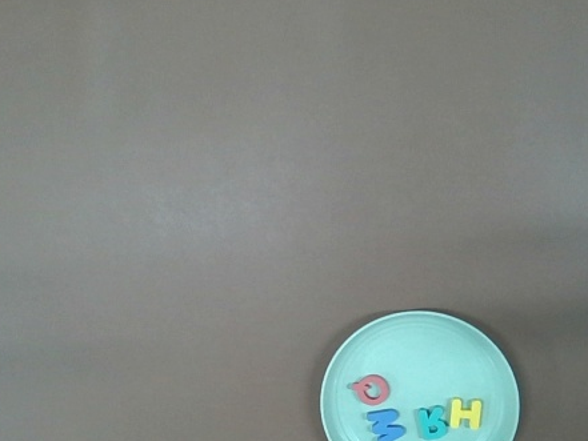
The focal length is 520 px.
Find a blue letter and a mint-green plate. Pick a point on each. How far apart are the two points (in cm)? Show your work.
Blue letter: at (387, 432), depth ≈ 55.4 cm
Mint-green plate: at (428, 359), depth ≈ 54.3 cm
Gap across the image ≈ 9.0 cm
Depth gap = 55.4 − 54.3 = 1.1 cm
Distance = √(gap across the image² + depth gap²) = √(9.0² + 1.1²) = 9.1 cm
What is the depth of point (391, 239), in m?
0.537
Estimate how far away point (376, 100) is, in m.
0.521
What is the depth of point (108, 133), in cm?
56.5
